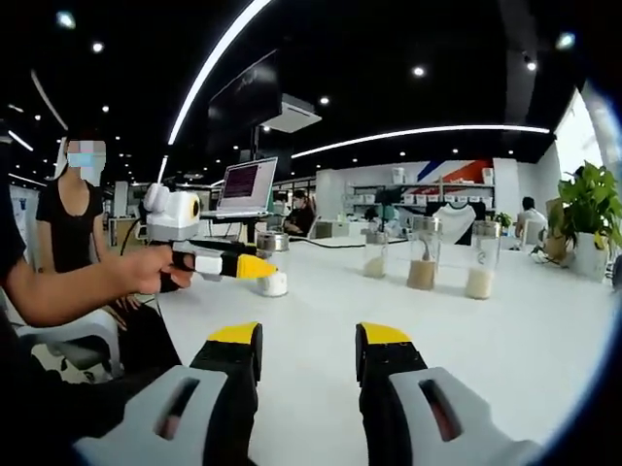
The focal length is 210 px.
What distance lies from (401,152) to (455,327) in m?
5.760

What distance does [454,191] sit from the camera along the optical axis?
12.998 feet

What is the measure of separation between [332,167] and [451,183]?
3340 mm

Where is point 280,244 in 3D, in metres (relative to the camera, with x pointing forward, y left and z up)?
(0.274, 0.039, -0.016)

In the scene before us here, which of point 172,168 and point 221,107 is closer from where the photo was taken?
point 221,107

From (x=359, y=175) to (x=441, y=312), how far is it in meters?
5.754

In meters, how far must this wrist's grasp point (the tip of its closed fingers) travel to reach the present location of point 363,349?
0.051

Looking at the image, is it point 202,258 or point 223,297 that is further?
point 223,297

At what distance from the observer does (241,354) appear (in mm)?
66

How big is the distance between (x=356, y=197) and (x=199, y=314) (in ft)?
18.677

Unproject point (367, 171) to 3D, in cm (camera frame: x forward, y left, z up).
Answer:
(547.1, -165.8, 173.4)

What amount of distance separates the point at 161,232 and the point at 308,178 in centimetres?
576.6

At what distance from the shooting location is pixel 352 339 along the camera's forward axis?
177 millimetres

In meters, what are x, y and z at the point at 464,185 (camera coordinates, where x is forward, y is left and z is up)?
(3.756, -3.665, 1.106)

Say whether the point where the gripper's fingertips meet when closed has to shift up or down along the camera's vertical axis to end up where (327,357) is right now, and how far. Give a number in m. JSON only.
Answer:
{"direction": "down", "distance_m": 0.050}

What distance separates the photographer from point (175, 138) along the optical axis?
3603 mm

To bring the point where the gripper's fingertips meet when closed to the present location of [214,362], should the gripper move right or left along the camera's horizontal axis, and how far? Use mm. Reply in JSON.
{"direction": "left", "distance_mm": 45}

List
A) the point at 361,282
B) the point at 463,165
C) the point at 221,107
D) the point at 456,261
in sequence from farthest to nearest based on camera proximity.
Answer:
1. the point at 463,165
2. the point at 221,107
3. the point at 456,261
4. the point at 361,282

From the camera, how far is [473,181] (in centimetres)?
361.8

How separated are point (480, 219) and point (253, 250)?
1.165 metres

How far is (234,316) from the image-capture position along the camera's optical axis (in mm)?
209

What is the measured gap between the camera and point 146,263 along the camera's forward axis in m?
0.200

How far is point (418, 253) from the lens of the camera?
306 millimetres

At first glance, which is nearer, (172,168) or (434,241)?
(434,241)

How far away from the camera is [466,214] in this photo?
3.110 feet

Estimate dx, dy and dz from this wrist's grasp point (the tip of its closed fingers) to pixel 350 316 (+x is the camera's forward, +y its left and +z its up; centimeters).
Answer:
(10.0, -3.8, -4.5)

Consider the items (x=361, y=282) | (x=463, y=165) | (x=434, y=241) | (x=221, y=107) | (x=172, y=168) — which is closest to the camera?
(x=434, y=241)
